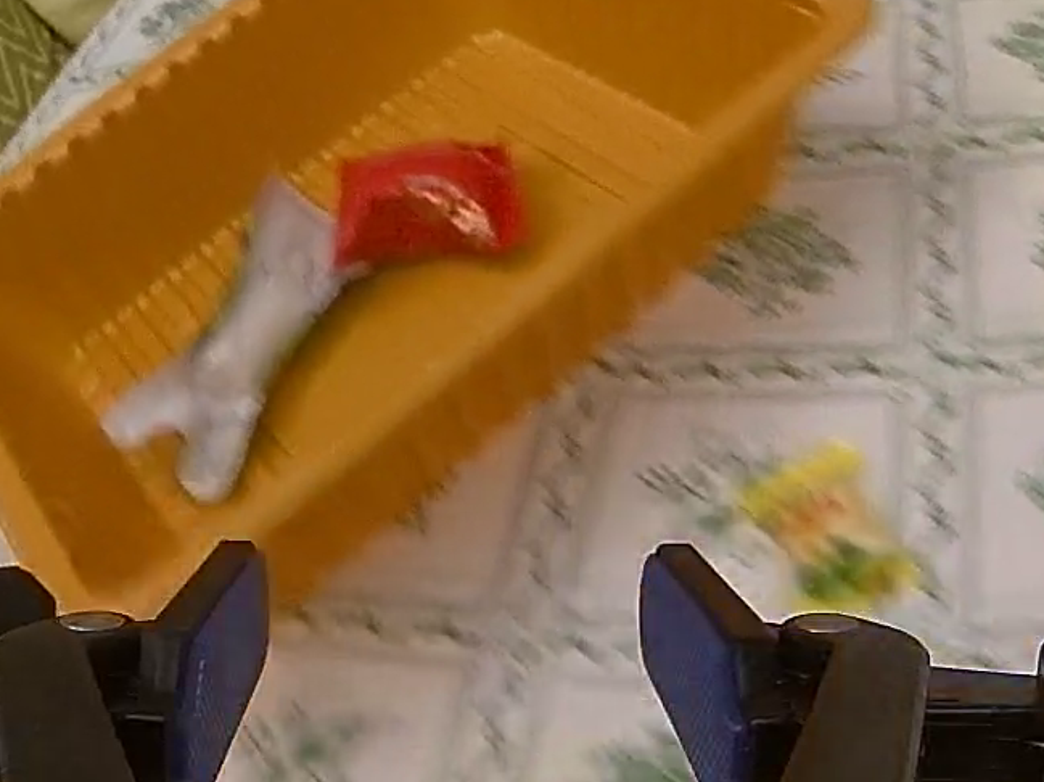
Query: If I'm setting the red candy at (435, 195) down, will it need more room than the tray at (639, 57)? Return JSON.
Result: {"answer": "no"}
Query: Set down on a tray, which would leave less free space on it, the tray at (639, 57) or the red candy at (435, 195)? Return JSON.
Result: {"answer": "the tray"}
